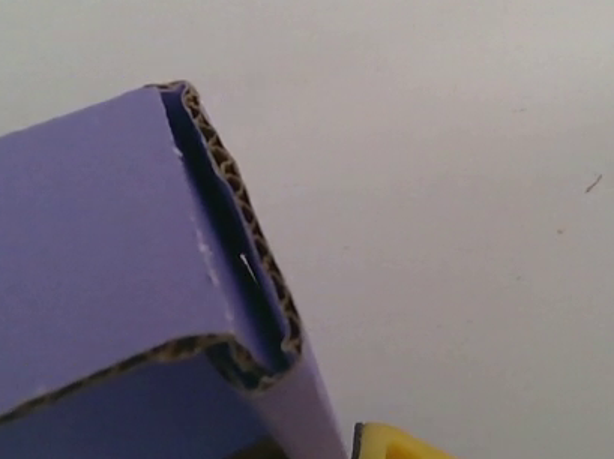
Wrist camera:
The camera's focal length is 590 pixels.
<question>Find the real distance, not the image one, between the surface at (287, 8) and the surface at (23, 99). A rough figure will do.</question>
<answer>0.09 meters</answer>
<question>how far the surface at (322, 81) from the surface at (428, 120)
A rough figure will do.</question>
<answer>0.03 meters</answer>
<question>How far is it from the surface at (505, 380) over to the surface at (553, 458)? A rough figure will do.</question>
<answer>0.02 meters</answer>
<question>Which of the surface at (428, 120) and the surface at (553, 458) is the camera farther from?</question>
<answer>The surface at (428, 120)</answer>
